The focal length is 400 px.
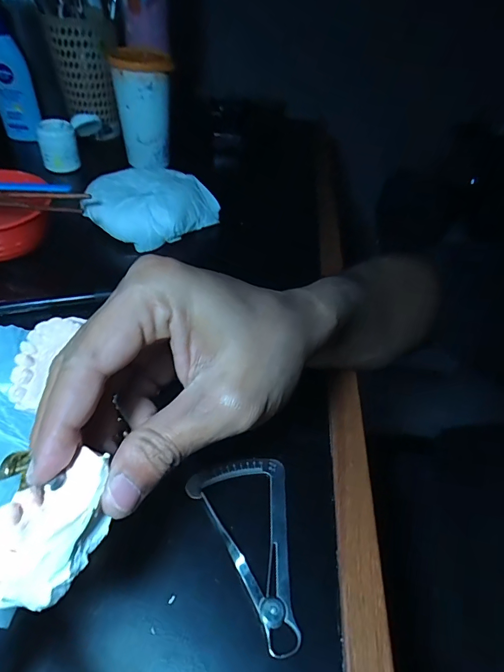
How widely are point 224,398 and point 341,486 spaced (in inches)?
5.37

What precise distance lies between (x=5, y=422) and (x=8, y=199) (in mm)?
214

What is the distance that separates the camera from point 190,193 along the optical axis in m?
0.434

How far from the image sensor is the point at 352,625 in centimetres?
20.5

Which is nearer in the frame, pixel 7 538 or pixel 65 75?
pixel 7 538

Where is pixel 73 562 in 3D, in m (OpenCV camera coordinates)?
(-0.062, 0.079, 0.139)

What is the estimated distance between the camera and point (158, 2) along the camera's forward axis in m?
0.508

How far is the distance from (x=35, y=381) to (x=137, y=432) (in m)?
0.115

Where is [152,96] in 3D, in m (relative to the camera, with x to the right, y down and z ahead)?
(-0.117, -0.283, 0.472)

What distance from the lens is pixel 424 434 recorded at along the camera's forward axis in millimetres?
518

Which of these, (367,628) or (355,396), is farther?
(355,396)

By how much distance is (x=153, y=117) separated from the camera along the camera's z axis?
0.492m

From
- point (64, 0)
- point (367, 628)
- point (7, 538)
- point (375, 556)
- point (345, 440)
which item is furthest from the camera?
point (64, 0)

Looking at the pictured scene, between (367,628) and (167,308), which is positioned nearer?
(167,308)

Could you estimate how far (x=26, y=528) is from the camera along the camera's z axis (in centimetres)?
13.3

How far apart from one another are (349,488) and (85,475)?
0.166 meters

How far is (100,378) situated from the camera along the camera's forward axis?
149 millimetres

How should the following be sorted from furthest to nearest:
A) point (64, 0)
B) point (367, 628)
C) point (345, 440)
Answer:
point (64, 0)
point (345, 440)
point (367, 628)

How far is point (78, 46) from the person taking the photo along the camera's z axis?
0.496m

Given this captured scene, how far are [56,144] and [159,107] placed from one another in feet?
0.444

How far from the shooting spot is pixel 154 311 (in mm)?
156

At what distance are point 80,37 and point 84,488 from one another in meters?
0.568

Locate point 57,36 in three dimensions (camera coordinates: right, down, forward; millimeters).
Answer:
(-240, -369, 491)
